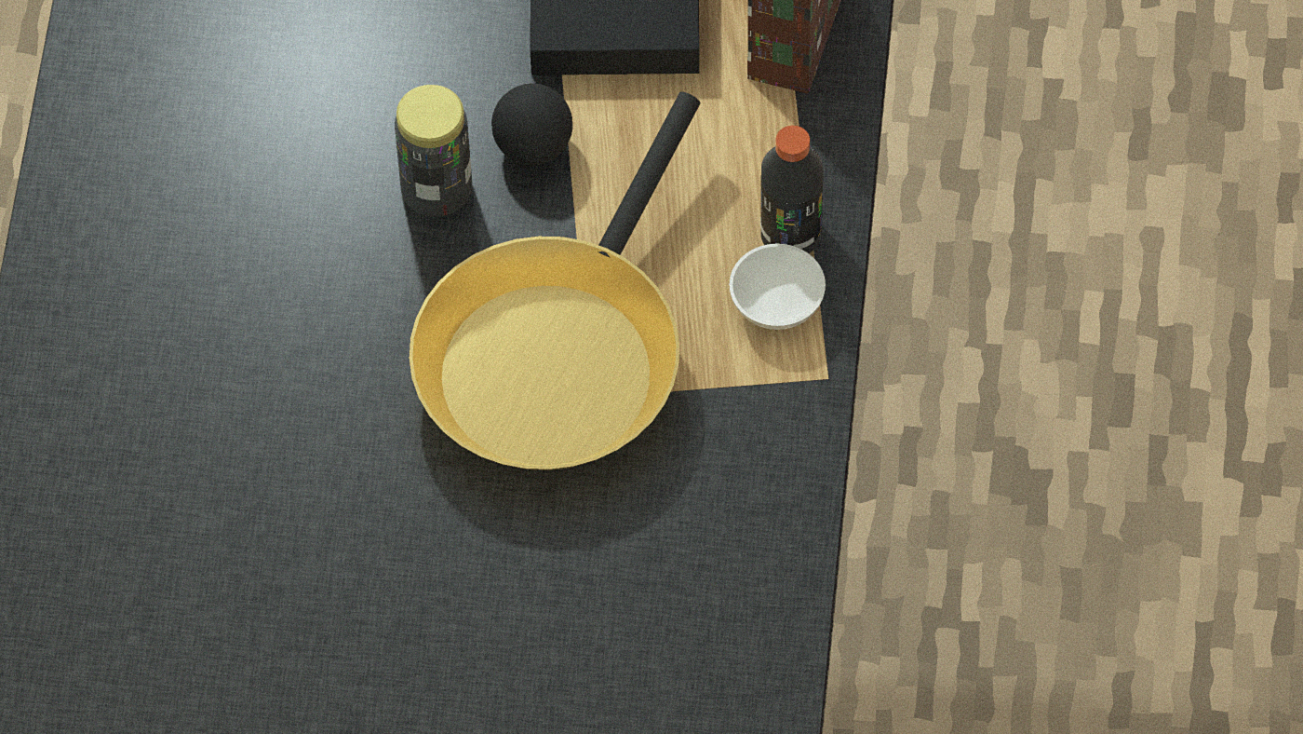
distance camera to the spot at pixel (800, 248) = 4.85 m
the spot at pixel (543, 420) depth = 4.78 m
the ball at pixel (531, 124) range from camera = 4.86 m
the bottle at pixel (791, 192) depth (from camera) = 4.77 m
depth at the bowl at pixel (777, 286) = 4.85 m
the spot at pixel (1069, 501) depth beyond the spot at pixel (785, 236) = 0.86 m
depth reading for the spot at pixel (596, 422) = 4.78 m
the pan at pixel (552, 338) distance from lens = 4.82 m
